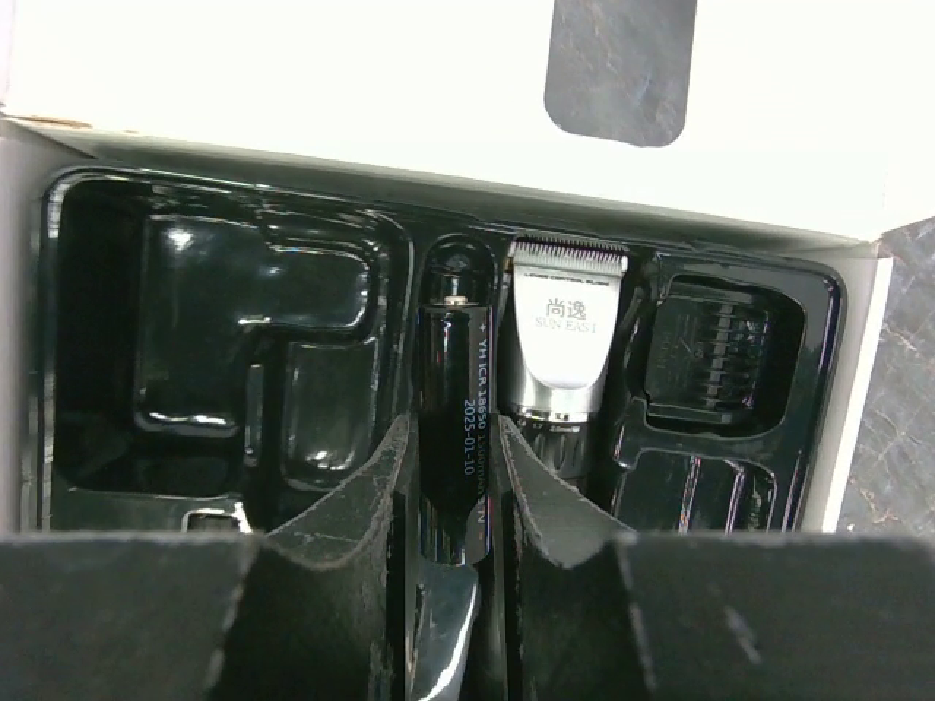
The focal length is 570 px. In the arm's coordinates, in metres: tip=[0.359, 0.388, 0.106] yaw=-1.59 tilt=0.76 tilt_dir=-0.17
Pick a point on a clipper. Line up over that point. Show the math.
Clipper: pixel (560, 322)
Going straight down, the gripper lands at: (457, 431)
Gap right in the image: about 0.041 m
Gap up in the image: about 0.025 m
Image right, in the arm's axes = (cos(yaw), sin(yaw)) = (cos(-1.59), sin(-1.59)) = (-0.019, -1.000)
Image up, in the arm's axes = (-sin(yaw), cos(yaw)) = (1.000, -0.019)
Move = gap right * image right + gap up * image up = 0.041 * (-0.019, -1.000) + 0.025 * (1.000, -0.019) = (0.024, -0.041) m
Goal = tip + move = (0.359, 0.388) + (0.024, -0.041) = (0.383, 0.347) m
Distance to move = sqrt(0.024^2 + (-0.041)^2) = 0.048 m
Lined up before the move (within 0.02 m)? 0.048 >= 0.02, so no
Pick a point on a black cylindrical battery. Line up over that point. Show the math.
Black cylindrical battery: pixel (456, 335)
Going straight down, the gripper lands at: (457, 431)
Gap right in the image: about -0.001 m
Gap up in the image: about 0.026 m
Image right, in the arm's axes = (cos(yaw), sin(yaw)) = (cos(-1.59), sin(-1.59)) = (-0.019, -1.000)
Image up, in the arm's axes = (-sin(yaw), cos(yaw)) = (1.000, -0.019)
Move = gap right * image right + gap up * image up = -0.001 * (-0.019, -1.000) + 0.026 * (1.000, -0.019) = (0.026, 0.001) m
Goal = tip + move = (0.359, 0.388) + (0.026, 0.001) = (0.385, 0.389) m
Distance to move = sqrt(0.026^2 + 0.001^2) = 0.026 m
Lined up before the move (within 0.02 m)? 0.026 >= 0.02, so no
